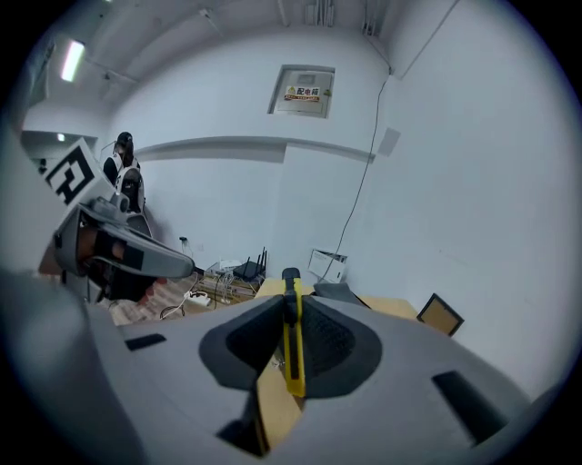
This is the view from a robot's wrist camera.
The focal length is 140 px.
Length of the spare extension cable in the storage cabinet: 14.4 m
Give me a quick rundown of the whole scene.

A wide fisheye view from a gripper, with its dark jaws at the bottom center and a yellow and black object upright between them. Behind it is a white-walled room with a panel high on the wall, a hanging cable and some cluttered electronics. On the left there's another gripper-like device with a black-and-white marker, and a black and white robot-like figure further back.

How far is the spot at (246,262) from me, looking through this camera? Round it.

Roughly 1.14 m.

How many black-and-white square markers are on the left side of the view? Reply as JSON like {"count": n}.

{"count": 1}

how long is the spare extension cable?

The spare extension cable is 14.4 m long.

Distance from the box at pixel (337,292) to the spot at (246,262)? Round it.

Roughly 0.96 m.

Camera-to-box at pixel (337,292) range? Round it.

Roughly 0.34 m.

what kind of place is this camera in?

Indoor room with white walls

